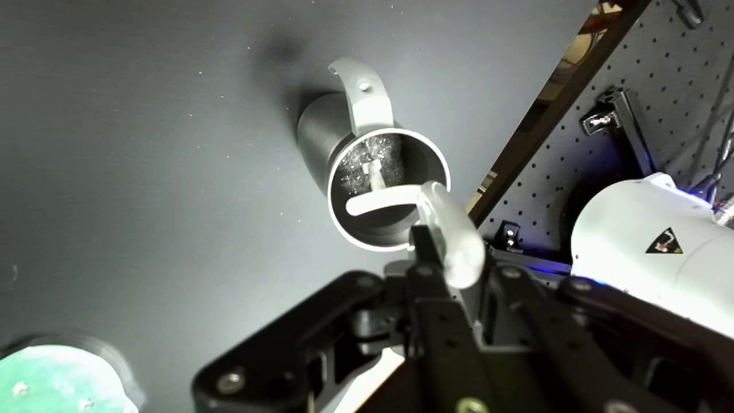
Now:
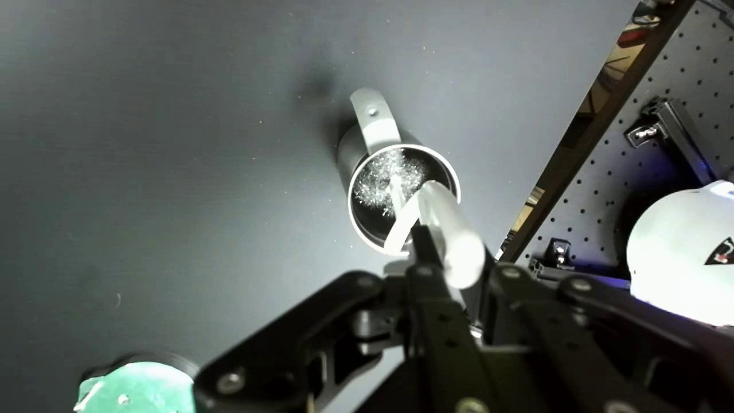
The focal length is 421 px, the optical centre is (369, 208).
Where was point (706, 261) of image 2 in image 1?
[647, 250]
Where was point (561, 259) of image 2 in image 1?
[510, 242]
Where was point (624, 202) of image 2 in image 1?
[572, 189]
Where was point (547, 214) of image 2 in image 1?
[500, 197]
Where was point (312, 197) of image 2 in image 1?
[259, 164]
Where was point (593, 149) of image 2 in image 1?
[550, 134]
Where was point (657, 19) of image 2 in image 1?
[617, 8]
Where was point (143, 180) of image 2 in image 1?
[49, 132]
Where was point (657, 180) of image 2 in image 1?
[603, 169]
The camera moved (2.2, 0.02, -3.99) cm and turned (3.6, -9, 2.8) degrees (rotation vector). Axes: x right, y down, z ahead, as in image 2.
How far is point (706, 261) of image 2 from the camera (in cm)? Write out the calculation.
Match in image 1: (647, 250)
Lens distortion: small
Corrected for the turn = (647, 250) rotated by (-3.6, 9, -2.8) degrees = (760, 267)
Parallax in x = 760 − 706 = 54 px
Pixels from centre = 760 − 369 = 391 px
Depth = (focal length × move right − pixels from centre × move ahead) ÷ parallax = (421 × 2.2 − 391 × (-3.99)) ÷ 54 = (926.2 − (-1560.09)) ÷ 54 = 2486.29 ÷ 54 = 46.0 cm
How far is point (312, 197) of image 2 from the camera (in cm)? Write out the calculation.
Match in image 1: (259, 164)
Lens distortion: small
Corrected for the turn = (259, 164) rotated by (-3.6, 9, -2.8) degrees = (326, 195)
Parallax in x = 326 − 312 = 14 px
Pixels from centre = 326 − 369 = -43 px
Depth = (focal length × move right − pixels from centre × move ahead) ÷ parallax = (421 × 2.2 − (-43) × (-3.99)) ÷ 14 = (926.2 − 171.57) ÷ 14 = 754.63 ÷ 14 = 53.9 cm
